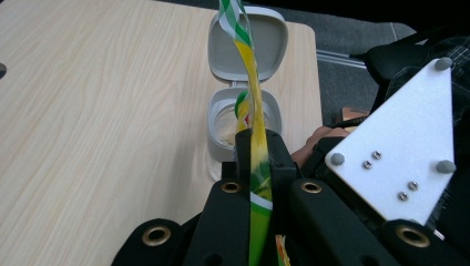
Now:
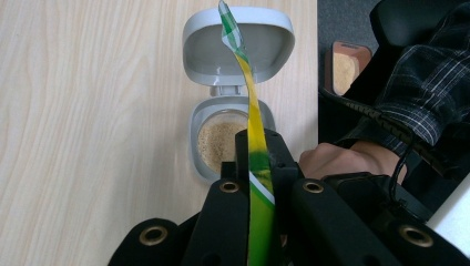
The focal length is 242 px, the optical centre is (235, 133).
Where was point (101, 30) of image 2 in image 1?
[145, 65]
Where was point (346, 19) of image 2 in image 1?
[352, 90]
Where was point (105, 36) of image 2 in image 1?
[147, 69]
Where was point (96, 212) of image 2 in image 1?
[117, 202]
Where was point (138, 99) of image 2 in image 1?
[166, 113]
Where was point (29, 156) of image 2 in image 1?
[71, 152]
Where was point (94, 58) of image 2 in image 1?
[136, 83]
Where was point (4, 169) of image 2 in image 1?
[49, 160]
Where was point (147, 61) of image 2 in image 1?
[178, 87]
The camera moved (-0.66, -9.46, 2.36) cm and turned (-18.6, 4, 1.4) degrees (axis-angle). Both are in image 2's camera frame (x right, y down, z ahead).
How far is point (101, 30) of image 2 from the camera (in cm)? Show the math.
Same point in image 1: (145, 65)
Lens distortion: small
With the camera's turn undone = (145, 65) rotated by (18.6, -4, -1.4) degrees = (105, -33)
Shift in y = -33 - 30 = -63 px
Pixels from centre = -33 - 133 = -166 px
Depth = (focal length * move down - pixels from centre * move ahead) / shift = (242 * (-9.46) - (-166) * 2.36) / (-63) = (-2289.32 - (-391.76)) / (-63) = -1897.56 / (-63) = 30.1 cm
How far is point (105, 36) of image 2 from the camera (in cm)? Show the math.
Same point in image 1: (147, 69)
Lens distortion: small
With the camera's turn undone = (147, 69) rotated by (18.6, -4, -1.4) degrees = (108, -28)
Shift in y = -28 - 36 = -64 px
Pixels from centre = -28 - 133 = -161 px
Depth = (focal length * move down - pixels from centre * move ahead) / shift = (242 * (-9.46) - (-161) * 2.36) / (-64) = (-2289.32 - (-379.96)) / (-64) = -1909.36 / (-64) = 29.8 cm
